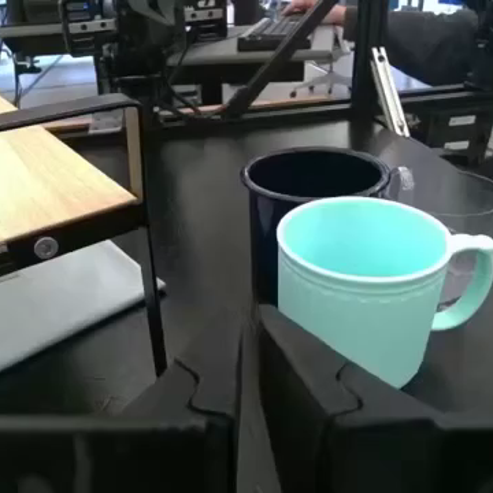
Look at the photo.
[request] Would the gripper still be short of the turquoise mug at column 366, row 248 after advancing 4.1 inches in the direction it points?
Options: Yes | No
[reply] Yes
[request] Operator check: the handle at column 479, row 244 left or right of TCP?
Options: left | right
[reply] right
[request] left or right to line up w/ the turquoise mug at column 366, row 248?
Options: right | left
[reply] right
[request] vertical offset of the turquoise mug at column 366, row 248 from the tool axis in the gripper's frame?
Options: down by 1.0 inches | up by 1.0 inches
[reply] down by 1.0 inches
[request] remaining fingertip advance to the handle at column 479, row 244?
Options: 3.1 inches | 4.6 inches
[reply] 4.6 inches
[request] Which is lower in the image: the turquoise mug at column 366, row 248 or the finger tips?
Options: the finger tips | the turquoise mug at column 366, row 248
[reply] the finger tips
